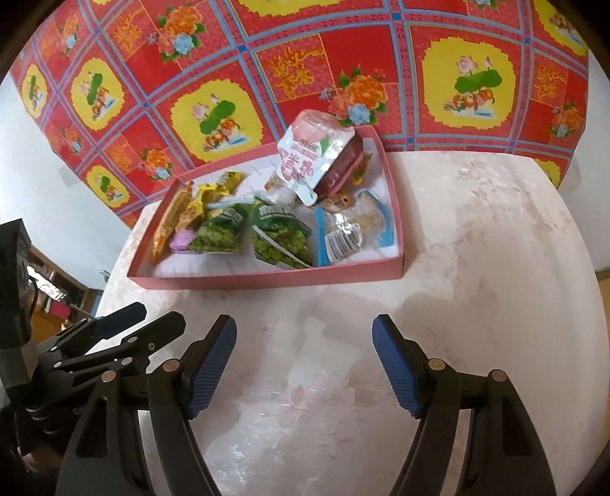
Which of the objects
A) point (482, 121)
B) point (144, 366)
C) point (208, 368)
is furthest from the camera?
point (482, 121)

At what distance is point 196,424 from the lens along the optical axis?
0.136 m

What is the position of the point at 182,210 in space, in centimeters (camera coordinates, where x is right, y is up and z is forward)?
(-15.0, 5.6, 25.3)

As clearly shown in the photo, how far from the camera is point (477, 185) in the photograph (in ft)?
0.581

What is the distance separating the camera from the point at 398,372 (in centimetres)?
7.8

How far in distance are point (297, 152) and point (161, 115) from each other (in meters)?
0.198

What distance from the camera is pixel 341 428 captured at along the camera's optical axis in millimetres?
116

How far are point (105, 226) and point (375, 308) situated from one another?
68.4cm

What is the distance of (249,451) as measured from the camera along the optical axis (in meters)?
0.118

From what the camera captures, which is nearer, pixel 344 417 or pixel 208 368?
pixel 208 368

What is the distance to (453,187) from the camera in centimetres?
18.5

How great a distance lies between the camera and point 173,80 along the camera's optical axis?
0.580 ft

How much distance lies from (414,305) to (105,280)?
4.126 feet

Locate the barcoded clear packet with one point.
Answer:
(343, 237)

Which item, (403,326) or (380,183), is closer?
(403,326)

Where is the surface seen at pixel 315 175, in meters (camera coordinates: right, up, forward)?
(0.008, 0.062, 0.174)

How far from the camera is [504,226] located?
147 mm

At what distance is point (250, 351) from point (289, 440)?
0.238ft
